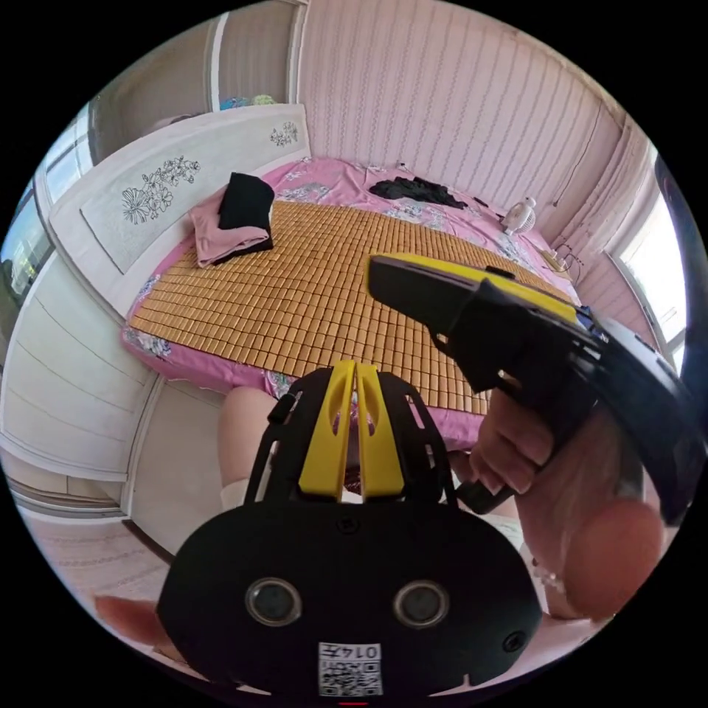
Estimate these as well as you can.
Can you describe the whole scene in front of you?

I see a bedroom with pink walls and a bed covered by a pink floral sheet and a tan tiled mat, with some folded and some crumpled clothing on it. A person is sitting at the edge of the bed, and two black and yellow grippers are in view, one of them held in a hand. There is a white headboard with a floral design on the left and a bright window on the right.

distance camera the crumpled black garment at column 417, row 190

1.298 metres.

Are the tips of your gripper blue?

No, they're yellow.

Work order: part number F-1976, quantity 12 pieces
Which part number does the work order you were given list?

The work order lists part number F-1976.

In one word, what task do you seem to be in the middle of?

Folding

